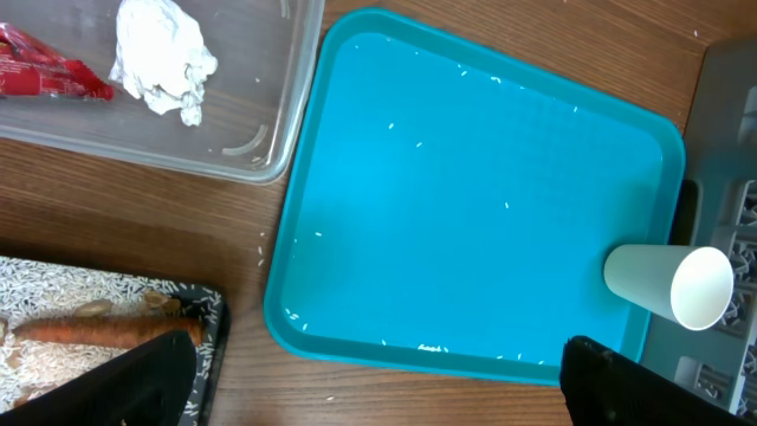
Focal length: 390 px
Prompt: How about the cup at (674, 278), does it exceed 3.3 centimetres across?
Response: Yes

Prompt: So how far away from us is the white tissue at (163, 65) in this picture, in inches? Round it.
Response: Looks like 10 inches.

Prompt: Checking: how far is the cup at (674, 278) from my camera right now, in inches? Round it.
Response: It's roughly 13 inches from the lens.

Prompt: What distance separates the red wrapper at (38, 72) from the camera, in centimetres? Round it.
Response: Estimated at 25 centimetres.

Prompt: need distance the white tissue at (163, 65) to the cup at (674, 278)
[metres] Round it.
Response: About 0.44 metres, straight-line.

